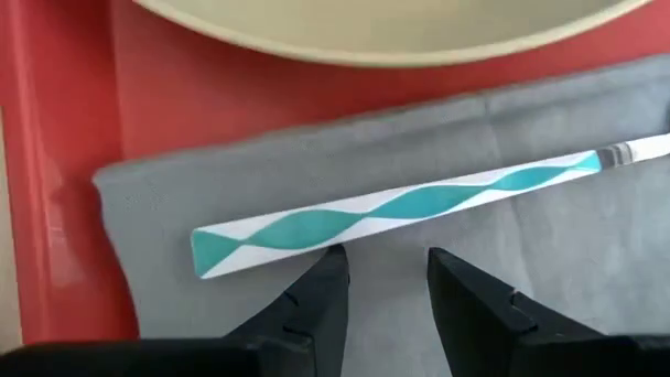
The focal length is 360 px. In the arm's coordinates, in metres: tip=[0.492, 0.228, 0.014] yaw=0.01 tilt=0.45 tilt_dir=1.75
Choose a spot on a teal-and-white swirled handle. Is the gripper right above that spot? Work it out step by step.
Teal-and-white swirled handle: pixel (385, 215)
Where the gripper would land: (392, 259)
Error right in the image ≈ -0.002 m
Error up in the image ≈ 0.014 m
Image right, in the arm's axes = (cos(yaw), sin(yaw)) = (cos(0.01), sin(0.01)) = (1.000, 0.010)
Image up, in the arm's axes = (-sin(yaw), cos(yaw)) = (-0.010, 1.000)
Move = error right * image right + error up * image up = -0.002 * (1.000, 0.010) + 0.014 * (-0.010, 1.000) = (-0.002, 0.014) m
Goal = tip + move = (0.492, 0.228) + (-0.002, 0.014) = (0.490, 0.242) m
Length of the move = sqrt((-0.002)^2 + 0.014^2) = 0.014 m
Lined up (within 0.02 m)? 0.014 < 0.02, so yes
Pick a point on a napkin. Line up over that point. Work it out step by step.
Napkin: pixel (551, 288)
Where the gripper would land: (392, 259)
Error right in the image ≈ 0.050 m
Error up in the image ≈ -0.008 m
Image right, in the arm's axes = (cos(yaw), sin(yaw)) = (cos(0.01), sin(0.01)) = (1.000, 0.010)
Image up, in the arm's axes = (-sin(yaw), cos(yaw)) = (-0.010, 1.000)
Move = error right * image right + error up * image up = 0.050 * (1.000, 0.010) + (-0.008) * (-0.010, 1.000) = (0.050, -0.007) m
Goal = tip + move = (0.492, 0.228) + (0.050, -0.007) = (0.542, 0.221) m
Length of the move = sqrt(0.050^2 + (-0.007)^2) = 0.050 m
Lined up before moving (within 0.02 m)? 0.050 >= 0.02, so no
